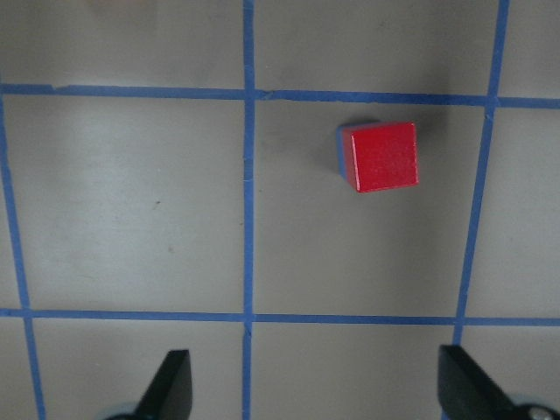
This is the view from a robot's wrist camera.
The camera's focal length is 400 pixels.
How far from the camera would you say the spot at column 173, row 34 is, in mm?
about 382 mm
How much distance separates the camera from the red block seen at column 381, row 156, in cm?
about 31.9 cm
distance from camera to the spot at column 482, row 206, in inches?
about 16.8 in
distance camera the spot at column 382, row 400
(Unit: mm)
about 485 mm
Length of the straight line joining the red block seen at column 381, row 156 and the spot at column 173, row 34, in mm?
about 228 mm
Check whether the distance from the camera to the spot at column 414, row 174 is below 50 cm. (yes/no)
yes
